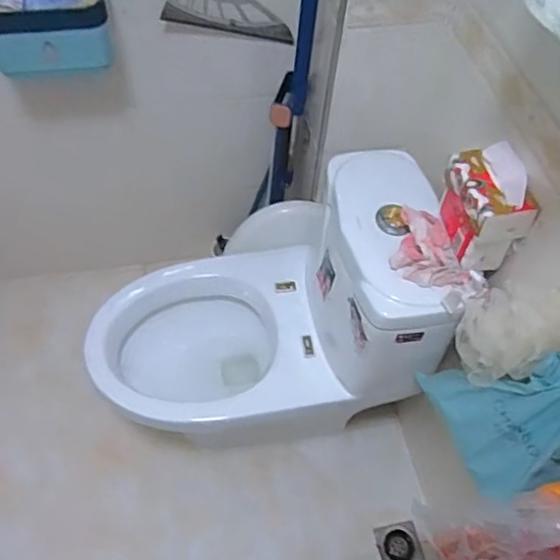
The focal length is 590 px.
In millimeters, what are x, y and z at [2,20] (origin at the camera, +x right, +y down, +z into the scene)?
(-482, -450, 1023)

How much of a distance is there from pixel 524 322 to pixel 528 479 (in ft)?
0.913

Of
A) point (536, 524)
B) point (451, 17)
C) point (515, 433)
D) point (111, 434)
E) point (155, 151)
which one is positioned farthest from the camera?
point (155, 151)

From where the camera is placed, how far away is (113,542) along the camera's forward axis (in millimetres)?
1371

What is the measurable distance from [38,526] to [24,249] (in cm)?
76.4

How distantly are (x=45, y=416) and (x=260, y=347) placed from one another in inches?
22.09

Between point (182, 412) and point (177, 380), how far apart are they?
0.649 ft

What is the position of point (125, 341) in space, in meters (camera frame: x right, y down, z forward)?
(-0.353, 0.140, 1.342)

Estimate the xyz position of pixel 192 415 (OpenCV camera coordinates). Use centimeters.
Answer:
(-18.3, 28.3, 123.4)

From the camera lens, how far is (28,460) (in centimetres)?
142.8

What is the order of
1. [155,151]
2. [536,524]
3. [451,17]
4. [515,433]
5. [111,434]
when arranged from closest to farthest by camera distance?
[536,524] < [515,433] < [451,17] < [111,434] < [155,151]

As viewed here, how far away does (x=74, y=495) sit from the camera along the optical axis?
4.596ft

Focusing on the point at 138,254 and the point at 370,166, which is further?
the point at 138,254

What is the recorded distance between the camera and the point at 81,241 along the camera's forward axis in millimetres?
1767

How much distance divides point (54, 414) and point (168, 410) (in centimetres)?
41.0

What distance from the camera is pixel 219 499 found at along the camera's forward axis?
1480mm

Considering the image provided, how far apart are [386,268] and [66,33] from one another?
0.712 m

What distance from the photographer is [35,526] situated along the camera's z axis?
4.484 ft

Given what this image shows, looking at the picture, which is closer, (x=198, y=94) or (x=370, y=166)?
(x=370, y=166)

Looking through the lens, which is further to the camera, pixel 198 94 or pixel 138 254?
pixel 138 254

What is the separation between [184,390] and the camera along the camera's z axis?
4.679 ft

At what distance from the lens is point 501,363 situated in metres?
0.830

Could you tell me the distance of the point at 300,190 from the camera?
149.7 centimetres
